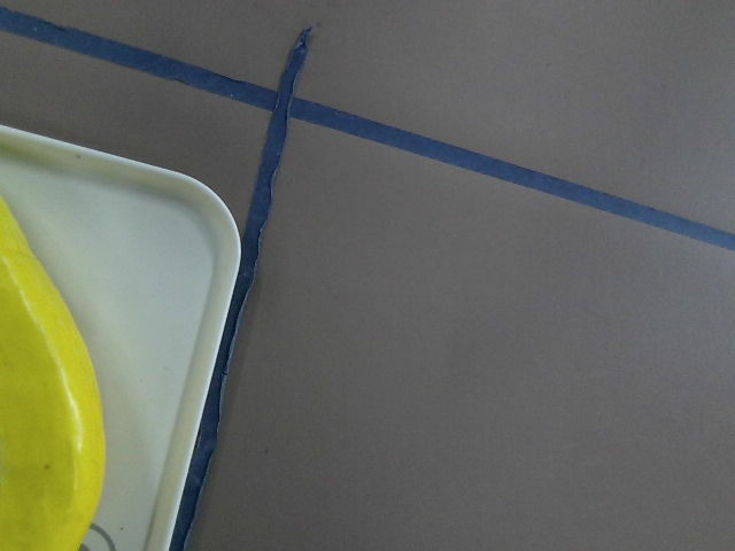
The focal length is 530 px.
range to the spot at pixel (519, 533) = 0.290 m.
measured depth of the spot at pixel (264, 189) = 0.256 m.
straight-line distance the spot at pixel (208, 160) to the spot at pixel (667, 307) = 0.271 m.
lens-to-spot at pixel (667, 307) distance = 0.317 m.
